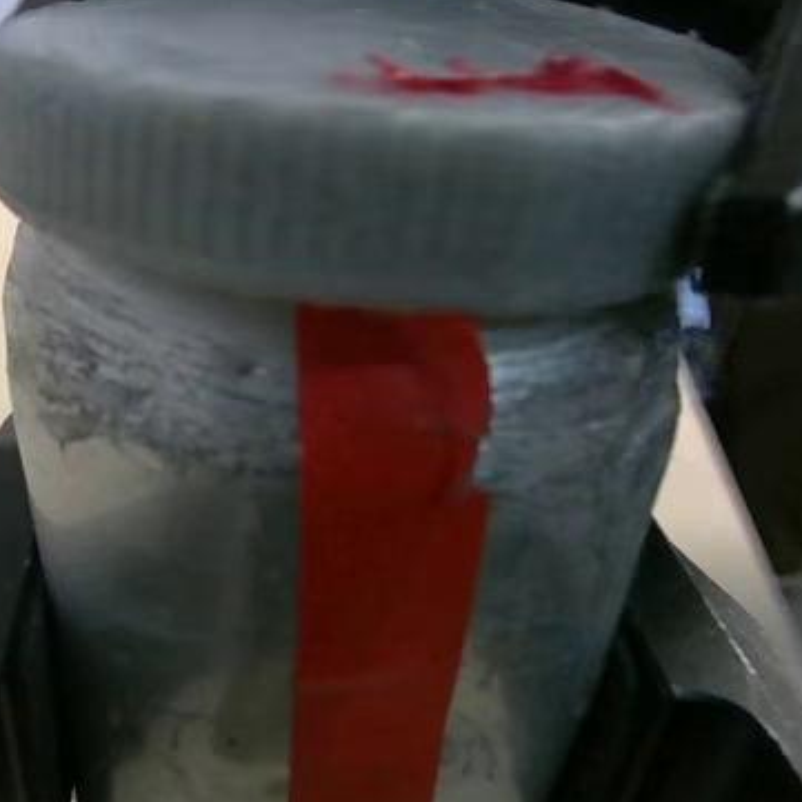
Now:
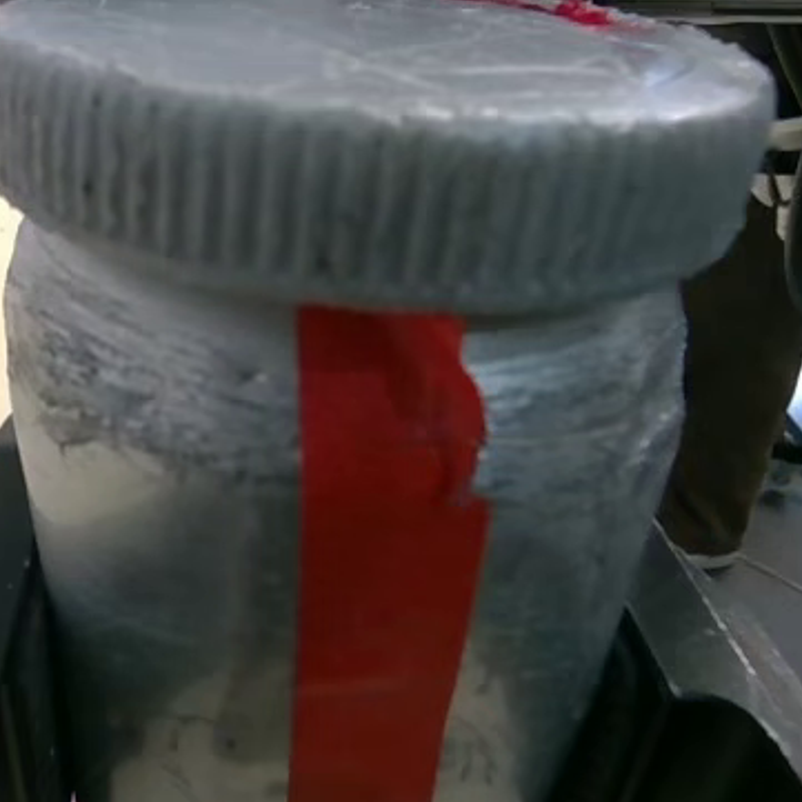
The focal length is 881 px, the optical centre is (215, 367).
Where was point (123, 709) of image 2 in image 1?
on the gripper
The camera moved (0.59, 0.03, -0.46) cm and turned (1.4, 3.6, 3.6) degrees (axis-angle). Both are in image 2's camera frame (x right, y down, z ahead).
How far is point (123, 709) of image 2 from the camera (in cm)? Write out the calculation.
Match in image 1: it moves with the camera, so can't triangulate
Estimated depth ≈ 6.2 cm
